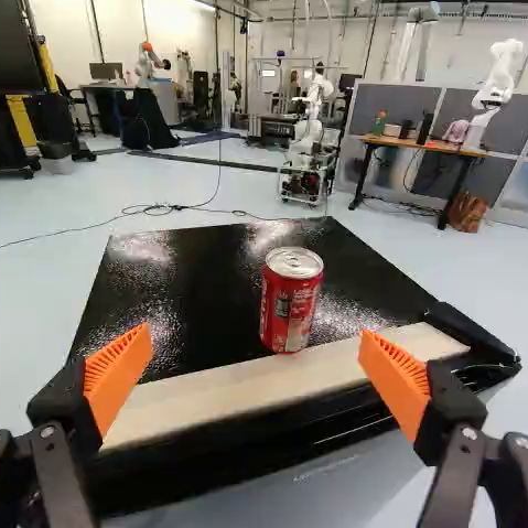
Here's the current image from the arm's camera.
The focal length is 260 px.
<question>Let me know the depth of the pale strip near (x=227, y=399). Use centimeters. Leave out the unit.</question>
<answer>24.7</answer>
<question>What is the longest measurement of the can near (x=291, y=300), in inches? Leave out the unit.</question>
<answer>4.4</answer>
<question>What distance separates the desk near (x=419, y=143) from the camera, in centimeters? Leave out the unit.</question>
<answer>246.9</answer>
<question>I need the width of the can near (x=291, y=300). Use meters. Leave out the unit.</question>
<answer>0.055</answer>
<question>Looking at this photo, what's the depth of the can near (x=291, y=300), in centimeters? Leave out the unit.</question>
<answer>24.1</answer>
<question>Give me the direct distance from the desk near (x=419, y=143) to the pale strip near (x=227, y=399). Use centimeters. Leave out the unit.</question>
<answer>302.9</answer>
